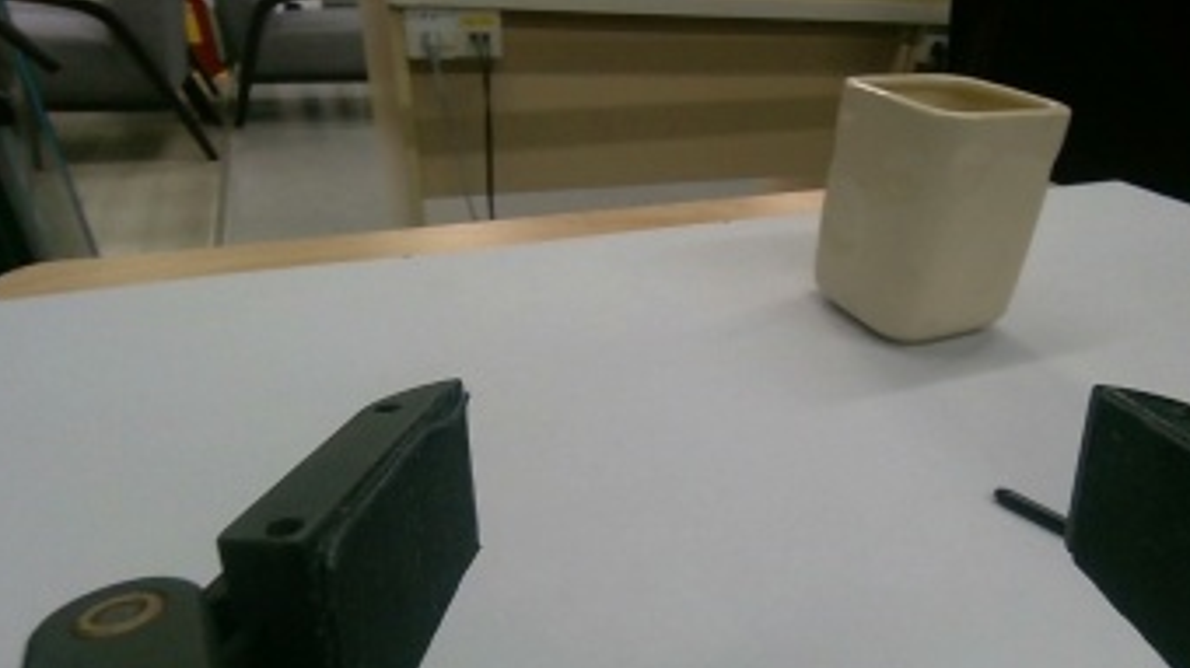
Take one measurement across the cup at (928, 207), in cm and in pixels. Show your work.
Actual size: about 9.7 cm
Endpoints: (828, 182), (1031, 233)
Size in pixels = sqrt((1031 - 828)^2 + (233 - 182)^2) = 209 px
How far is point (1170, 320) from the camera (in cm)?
41.6
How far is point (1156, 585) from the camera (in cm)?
8.8
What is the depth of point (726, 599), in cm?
22.1
